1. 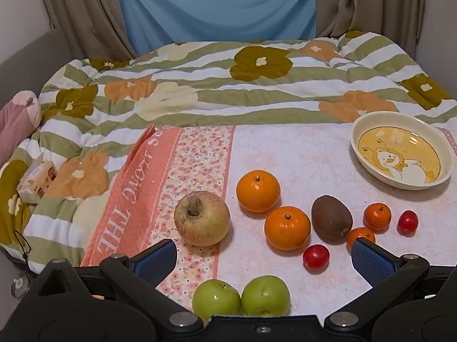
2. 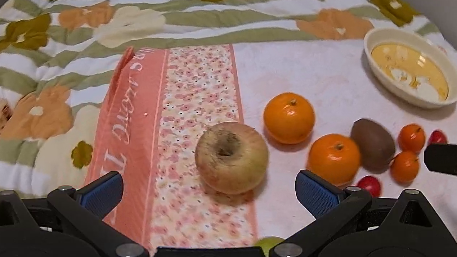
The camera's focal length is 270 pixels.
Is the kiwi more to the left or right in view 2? Right
